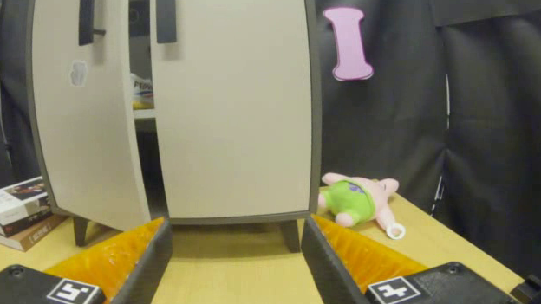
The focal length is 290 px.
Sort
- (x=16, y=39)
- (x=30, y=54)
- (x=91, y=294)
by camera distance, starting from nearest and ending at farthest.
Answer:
(x=91, y=294) → (x=30, y=54) → (x=16, y=39)

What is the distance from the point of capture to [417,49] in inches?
37.34

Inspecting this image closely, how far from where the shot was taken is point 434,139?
1.063 metres

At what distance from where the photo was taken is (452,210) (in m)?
1.062

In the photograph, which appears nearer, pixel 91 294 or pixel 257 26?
pixel 91 294

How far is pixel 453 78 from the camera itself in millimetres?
935

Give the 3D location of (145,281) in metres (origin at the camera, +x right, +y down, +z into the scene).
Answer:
(-0.050, 0.066, 0.100)

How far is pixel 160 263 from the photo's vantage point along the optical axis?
125 mm

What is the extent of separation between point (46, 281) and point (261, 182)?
1.359 ft

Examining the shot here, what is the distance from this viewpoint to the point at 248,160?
0.453 m

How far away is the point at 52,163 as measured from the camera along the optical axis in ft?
1.223

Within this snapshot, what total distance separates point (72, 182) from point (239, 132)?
0.294 m

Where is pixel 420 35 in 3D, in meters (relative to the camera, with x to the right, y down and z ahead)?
(0.646, -0.504, 0.933)

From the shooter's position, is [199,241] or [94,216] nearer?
[94,216]

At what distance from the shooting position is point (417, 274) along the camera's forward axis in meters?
0.085

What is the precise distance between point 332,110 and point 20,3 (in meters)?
1.178

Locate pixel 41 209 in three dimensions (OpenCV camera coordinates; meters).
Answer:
(-0.525, 0.181, 0.479)

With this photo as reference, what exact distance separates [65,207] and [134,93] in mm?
278

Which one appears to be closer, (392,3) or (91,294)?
(91,294)

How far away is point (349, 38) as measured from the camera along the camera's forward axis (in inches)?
34.96

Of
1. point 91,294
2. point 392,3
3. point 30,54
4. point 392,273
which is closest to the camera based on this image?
point 91,294

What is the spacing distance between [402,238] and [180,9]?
2.304 feet

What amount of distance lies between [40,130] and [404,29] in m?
1.217
